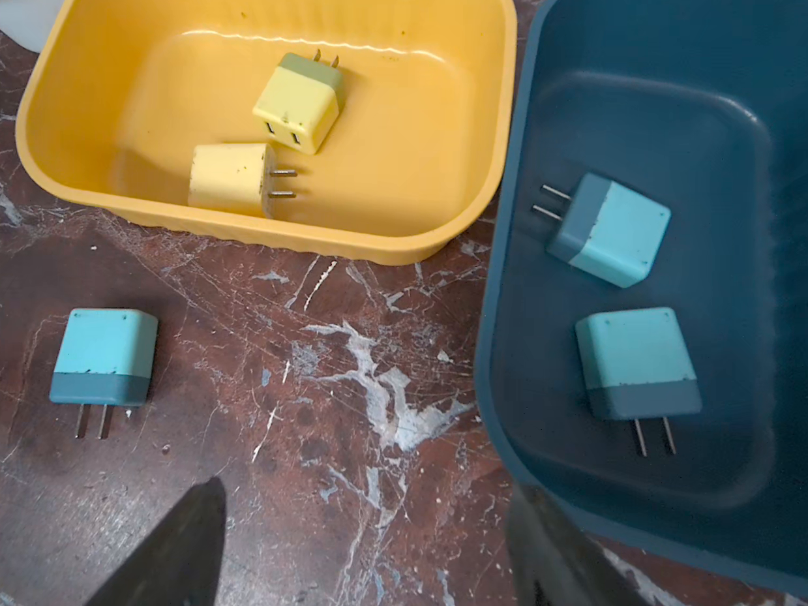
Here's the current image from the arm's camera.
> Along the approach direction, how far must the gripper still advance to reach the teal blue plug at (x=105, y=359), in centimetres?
About 11.5 cm.
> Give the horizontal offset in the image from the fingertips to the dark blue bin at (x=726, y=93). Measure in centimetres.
Right 21.2 cm.
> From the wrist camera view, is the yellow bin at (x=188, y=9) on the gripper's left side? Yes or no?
Yes.
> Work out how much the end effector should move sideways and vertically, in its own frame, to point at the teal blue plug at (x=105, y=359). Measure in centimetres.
Left 13.3 cm and down 5.8 cm.
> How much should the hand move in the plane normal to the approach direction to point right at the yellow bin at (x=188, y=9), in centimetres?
Left 11.9 cm and up 9.2 cm.
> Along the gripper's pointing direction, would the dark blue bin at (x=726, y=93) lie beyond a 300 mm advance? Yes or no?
No.
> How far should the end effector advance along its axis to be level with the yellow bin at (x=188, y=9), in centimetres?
About 26.6 cm.
